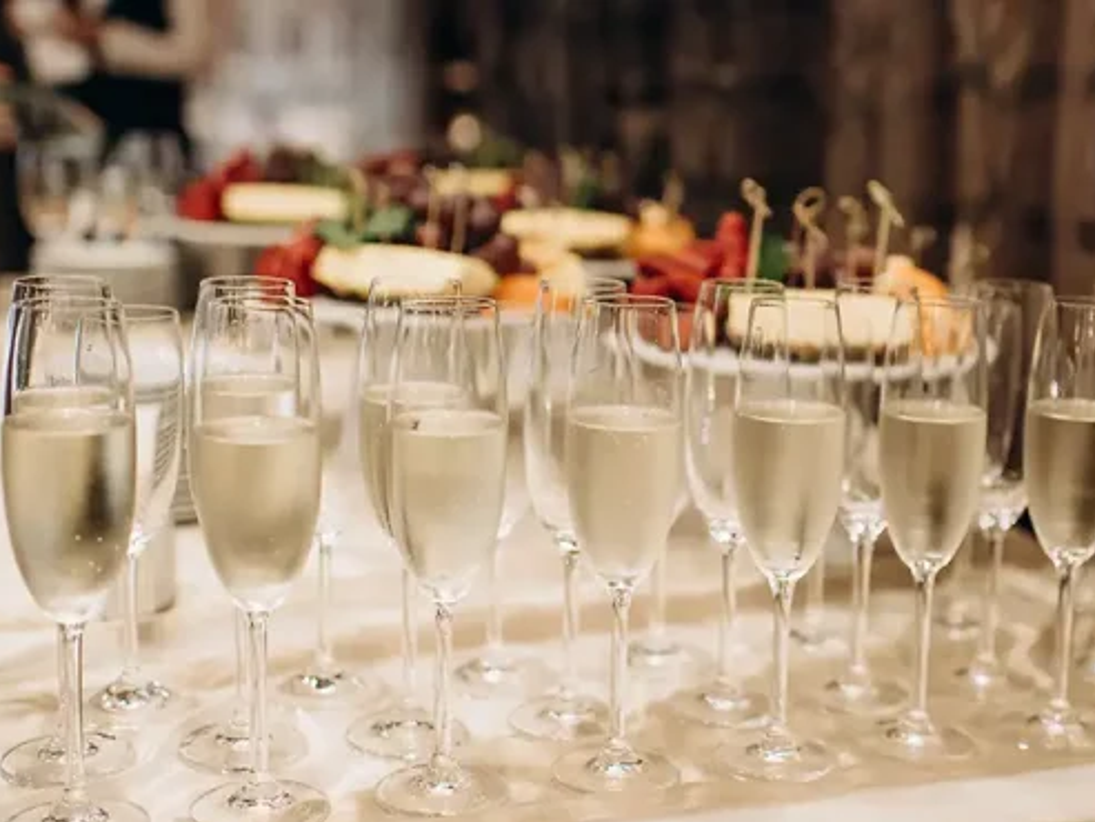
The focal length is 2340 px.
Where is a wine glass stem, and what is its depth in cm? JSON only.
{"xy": [72, 714], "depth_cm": 94.0}
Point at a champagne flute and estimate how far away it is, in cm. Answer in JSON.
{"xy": [67, 527], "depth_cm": 92.7}
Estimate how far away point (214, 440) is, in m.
0.951
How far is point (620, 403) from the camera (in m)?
1.004
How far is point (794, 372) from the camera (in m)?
1.027
